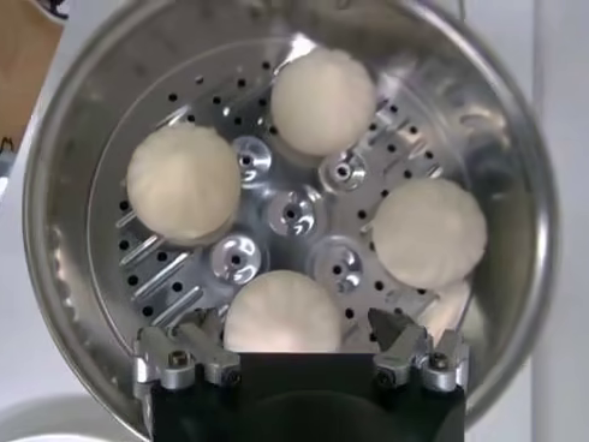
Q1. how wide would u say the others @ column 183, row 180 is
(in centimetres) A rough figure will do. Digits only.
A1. 7

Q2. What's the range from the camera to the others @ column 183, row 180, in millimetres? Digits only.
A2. 245

